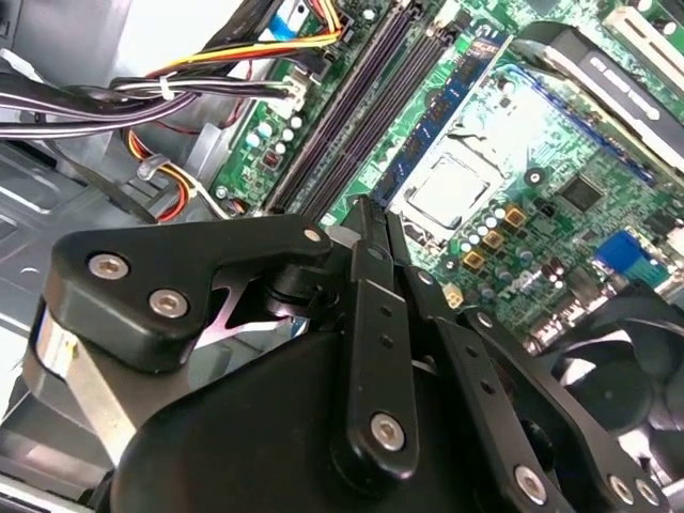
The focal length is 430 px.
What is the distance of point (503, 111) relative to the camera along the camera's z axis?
231mm

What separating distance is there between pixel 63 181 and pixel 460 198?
251mm

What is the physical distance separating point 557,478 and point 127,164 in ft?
0.803

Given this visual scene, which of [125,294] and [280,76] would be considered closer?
[125,294]

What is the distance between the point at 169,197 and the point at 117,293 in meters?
0.182

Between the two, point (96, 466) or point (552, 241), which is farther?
point (552, 241)

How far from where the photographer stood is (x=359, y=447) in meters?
0.060

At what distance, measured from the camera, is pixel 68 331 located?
0.072 meters

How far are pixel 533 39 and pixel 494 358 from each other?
13.1 centimetres

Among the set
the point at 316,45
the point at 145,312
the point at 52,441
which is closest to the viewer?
the point at 145,312

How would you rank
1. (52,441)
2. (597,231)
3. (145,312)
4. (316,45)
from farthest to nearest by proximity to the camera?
(597,231) → (52,441) → (316,45) → (145,312)

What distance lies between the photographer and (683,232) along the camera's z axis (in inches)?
9.19

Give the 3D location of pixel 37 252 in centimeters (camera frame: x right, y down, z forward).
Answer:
(-12.2, 0.0, 16.8)

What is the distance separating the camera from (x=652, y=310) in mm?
204

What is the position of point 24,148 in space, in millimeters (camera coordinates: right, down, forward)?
(-203, -67, 268)

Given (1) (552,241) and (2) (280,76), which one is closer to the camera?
(2) (280,76)

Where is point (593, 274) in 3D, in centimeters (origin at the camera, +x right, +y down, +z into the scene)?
(16.3, 1.4, 27.0)

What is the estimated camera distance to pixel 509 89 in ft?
0.730

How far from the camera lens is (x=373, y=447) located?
0.061 m

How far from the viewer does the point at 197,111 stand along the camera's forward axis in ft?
0.852

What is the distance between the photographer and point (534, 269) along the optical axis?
0.280 meters

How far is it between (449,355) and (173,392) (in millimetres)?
56

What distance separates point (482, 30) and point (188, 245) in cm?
19.4
